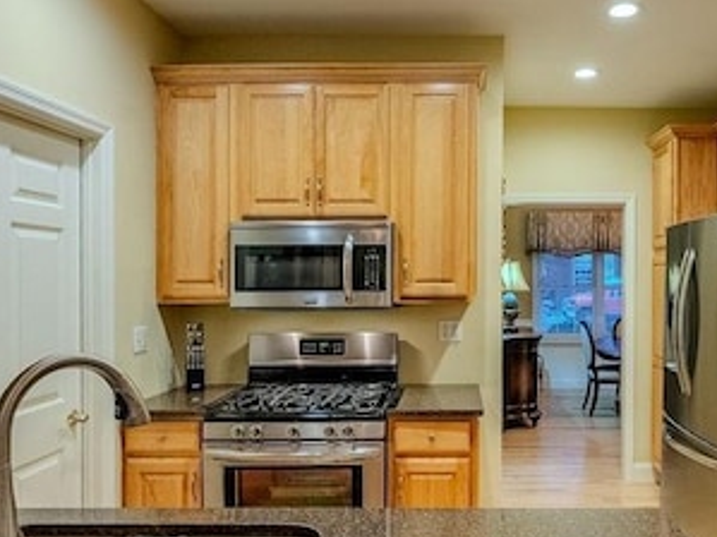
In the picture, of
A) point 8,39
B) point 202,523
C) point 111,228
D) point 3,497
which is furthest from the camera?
point 111,228

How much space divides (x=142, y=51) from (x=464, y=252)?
169cm

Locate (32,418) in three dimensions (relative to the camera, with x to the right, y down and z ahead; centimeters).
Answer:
(-113, 54, 266)

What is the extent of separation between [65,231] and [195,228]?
71cm

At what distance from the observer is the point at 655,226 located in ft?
15.2

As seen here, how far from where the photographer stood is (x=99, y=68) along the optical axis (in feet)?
9.92

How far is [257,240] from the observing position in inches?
133

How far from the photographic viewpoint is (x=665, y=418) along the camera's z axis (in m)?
3.52

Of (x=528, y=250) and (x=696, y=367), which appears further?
(x=528, y=250)

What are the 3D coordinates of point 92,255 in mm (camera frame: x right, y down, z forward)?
(-1024, -41, 2987)

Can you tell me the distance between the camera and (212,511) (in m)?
1.68

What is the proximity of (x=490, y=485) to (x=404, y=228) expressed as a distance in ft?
4.27

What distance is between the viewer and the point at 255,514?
63.8 inches

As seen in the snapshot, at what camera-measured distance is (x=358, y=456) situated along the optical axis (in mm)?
2870

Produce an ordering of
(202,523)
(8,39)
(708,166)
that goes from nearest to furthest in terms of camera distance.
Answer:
(202,523) → (8,39) → (708,166)

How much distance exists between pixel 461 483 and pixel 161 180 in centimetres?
197

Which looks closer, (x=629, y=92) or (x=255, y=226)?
(x=255, y=226)

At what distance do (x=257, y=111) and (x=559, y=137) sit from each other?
2.33 meters

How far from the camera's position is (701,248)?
10.2 ft

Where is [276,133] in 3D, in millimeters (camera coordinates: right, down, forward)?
(-357, -623, 3449)

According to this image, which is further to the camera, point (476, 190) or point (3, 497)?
point (476, 190)

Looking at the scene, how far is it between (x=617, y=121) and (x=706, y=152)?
71 centimetres

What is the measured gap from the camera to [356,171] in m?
3.37
